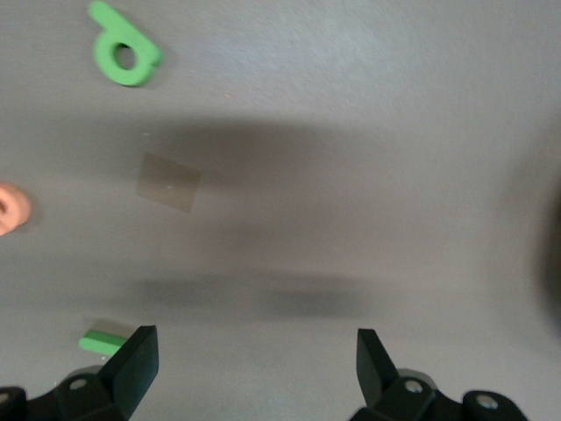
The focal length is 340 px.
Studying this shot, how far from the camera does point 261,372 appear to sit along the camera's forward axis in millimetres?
217

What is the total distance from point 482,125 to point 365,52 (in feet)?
0.233

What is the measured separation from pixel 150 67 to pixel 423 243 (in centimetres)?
16.7

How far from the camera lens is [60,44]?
0.155 m

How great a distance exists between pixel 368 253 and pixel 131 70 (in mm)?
151

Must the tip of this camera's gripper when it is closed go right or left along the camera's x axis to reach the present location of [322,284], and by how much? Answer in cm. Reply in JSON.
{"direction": "right", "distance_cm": 3.4}

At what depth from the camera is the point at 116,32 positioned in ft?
0.482

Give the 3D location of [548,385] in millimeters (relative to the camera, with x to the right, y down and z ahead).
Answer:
(177, 115, 224)

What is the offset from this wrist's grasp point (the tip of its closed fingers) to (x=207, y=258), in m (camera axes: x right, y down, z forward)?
(-0.031, -0.034, 0.027)

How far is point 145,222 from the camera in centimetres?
18.3

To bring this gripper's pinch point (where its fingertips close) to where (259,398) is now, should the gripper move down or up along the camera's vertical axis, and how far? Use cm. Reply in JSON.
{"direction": "down", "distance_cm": 6.4}

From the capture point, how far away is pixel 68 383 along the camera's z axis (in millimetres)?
103

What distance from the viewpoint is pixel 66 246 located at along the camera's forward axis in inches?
7.32

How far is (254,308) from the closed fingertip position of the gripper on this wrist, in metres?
0.038

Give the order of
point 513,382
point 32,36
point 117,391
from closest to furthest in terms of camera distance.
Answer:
point 117,391 < point 32,36 < point 513,382

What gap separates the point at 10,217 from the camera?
17.3 centimetres

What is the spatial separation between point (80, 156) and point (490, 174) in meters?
0.213

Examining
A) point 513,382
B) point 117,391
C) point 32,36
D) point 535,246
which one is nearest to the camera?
point 117,391

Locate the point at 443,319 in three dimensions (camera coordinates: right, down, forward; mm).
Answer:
(99, 66, 207)

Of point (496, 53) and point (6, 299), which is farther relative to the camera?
point (6, 299)

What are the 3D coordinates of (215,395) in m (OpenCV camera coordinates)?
(-0.044, 0.121, 0.222)

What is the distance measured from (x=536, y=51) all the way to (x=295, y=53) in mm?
115

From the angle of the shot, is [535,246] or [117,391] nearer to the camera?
[117,391]

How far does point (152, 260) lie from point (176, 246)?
0.017 metres

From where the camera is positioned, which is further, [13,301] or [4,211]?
[13,301]

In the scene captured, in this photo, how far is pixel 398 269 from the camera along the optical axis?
195mm

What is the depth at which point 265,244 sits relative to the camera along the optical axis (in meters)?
0.188
